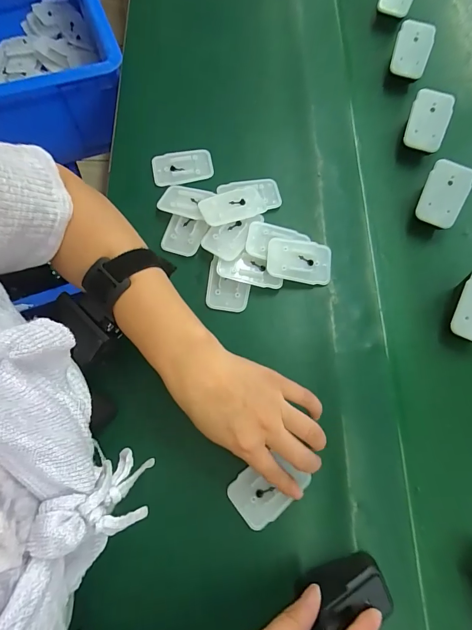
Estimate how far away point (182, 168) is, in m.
0.41
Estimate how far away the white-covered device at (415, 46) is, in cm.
43.2
